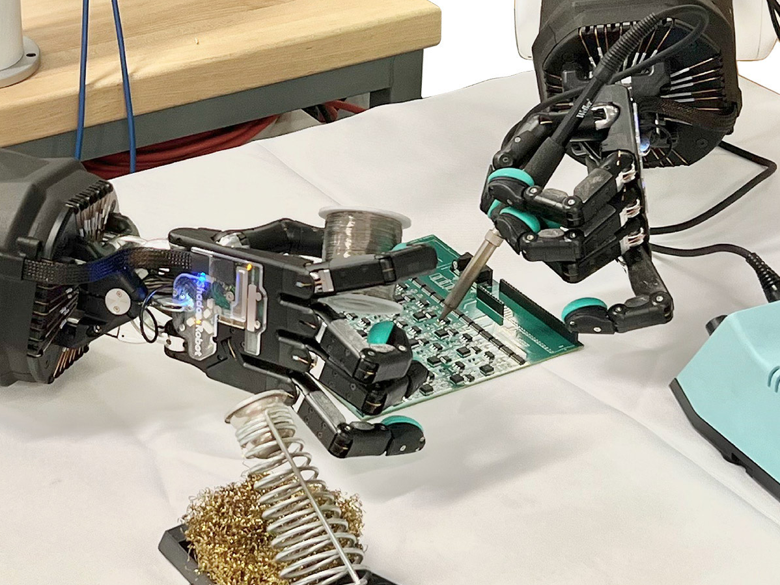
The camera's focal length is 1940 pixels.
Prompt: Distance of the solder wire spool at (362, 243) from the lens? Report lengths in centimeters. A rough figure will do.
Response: 124 cm

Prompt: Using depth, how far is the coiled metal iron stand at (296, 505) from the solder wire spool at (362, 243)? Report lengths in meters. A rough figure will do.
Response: 0.20 m

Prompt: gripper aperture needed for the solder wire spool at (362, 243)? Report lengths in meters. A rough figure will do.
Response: 0.05 m

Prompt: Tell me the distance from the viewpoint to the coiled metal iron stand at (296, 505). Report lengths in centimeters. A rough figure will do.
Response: 112 cm

